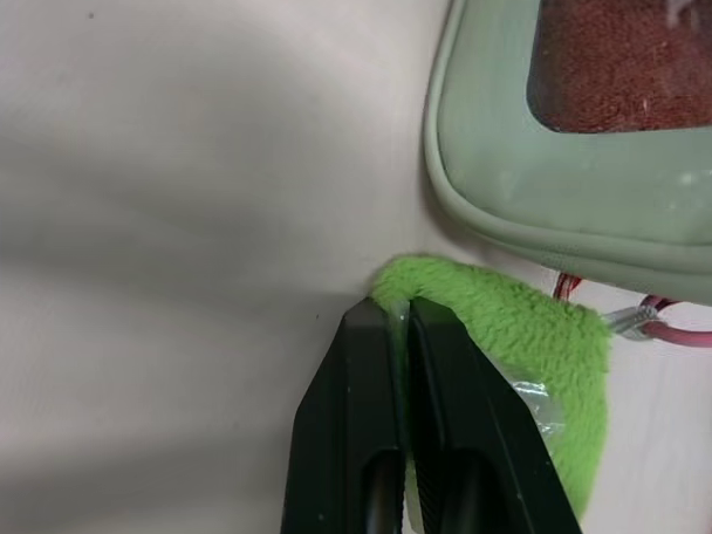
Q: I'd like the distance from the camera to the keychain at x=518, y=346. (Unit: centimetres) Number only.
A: 10.4
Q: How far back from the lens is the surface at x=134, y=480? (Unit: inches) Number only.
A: 3.0
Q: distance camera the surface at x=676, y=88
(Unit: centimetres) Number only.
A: 9.7
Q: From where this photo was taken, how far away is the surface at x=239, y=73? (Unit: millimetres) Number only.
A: 78
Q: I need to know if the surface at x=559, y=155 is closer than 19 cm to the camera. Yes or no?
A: yes
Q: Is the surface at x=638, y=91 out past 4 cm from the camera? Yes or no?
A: yes
